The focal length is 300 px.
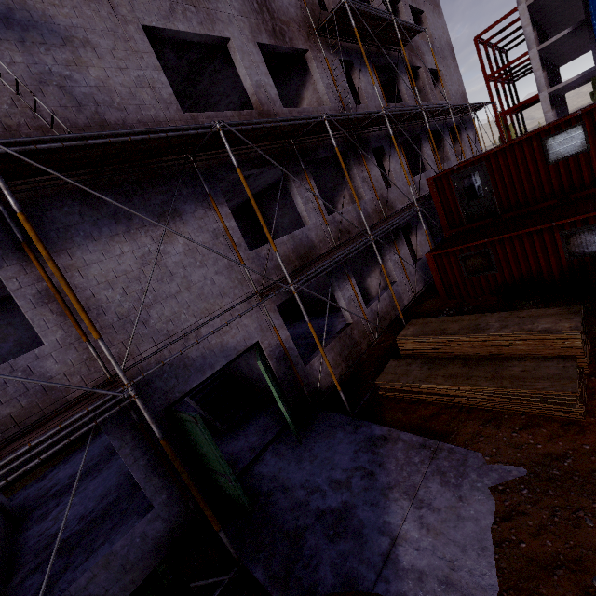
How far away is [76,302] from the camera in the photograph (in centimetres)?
446

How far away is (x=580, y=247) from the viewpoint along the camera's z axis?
871cm

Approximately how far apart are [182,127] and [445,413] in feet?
28.4

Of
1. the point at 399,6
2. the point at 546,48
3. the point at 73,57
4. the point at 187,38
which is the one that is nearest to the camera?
the point at 73,57

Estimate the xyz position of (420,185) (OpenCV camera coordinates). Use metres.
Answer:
(6.95, -6.37, 16.91)

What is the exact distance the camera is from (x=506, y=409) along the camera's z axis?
6.41 metres

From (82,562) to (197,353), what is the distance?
5.71 meters

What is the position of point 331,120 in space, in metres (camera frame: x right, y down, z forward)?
(1.11, -5.94, 9.98)

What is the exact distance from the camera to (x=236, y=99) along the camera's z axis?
1402 cm

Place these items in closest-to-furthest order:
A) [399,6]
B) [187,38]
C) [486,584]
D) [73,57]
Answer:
[486,584]
[73,57]
[187,38]
[399,6]

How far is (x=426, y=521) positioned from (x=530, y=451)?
2.40 metres

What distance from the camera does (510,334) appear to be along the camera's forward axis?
23.5 ft

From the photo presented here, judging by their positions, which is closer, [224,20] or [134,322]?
[134,322]

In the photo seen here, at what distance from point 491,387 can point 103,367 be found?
8.04 meters

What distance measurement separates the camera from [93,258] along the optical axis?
618 centimetres

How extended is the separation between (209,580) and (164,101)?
34.0 ft

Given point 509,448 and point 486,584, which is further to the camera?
point 509,448

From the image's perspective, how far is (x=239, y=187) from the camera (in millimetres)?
12938

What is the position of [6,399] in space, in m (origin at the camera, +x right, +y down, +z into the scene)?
(-4.96, 1.72, 5.08)

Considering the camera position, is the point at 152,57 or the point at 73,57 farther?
the point at 152,57

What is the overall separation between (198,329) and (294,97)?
12.0 m

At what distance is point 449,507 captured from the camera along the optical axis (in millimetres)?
5215

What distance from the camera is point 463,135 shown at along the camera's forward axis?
23.2m
